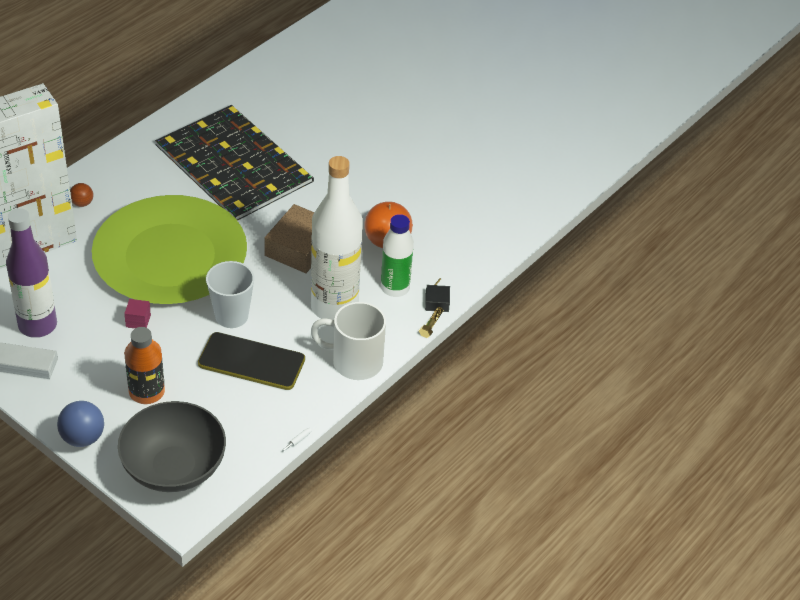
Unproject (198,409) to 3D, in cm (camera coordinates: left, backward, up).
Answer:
(29.1, -221.9, -15.8)

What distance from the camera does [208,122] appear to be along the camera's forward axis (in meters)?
2.71

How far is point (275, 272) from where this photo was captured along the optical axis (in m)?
2.48

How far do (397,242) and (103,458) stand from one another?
0.55 meters

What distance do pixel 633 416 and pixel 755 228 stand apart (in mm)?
653

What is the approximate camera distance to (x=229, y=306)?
2345mm

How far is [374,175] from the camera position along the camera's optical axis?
2.65m

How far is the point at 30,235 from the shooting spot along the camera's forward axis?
223.2 centimetres

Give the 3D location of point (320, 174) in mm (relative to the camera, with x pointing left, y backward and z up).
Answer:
(137, -2645, 216)

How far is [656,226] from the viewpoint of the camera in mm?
3474

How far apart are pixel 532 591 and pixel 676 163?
4.124ft

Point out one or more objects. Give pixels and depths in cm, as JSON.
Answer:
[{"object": "bolt", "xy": [430, 323], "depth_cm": 240.1}, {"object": "plate", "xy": [166, 247], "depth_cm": 250.0}]

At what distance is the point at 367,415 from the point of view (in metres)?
3.06

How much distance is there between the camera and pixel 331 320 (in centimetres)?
230.6

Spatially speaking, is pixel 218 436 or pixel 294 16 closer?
pixel 218 436

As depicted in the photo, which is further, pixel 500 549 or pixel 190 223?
pixel 500 549

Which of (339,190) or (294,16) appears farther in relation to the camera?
(294,16)

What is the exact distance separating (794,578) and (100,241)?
140.8 cm
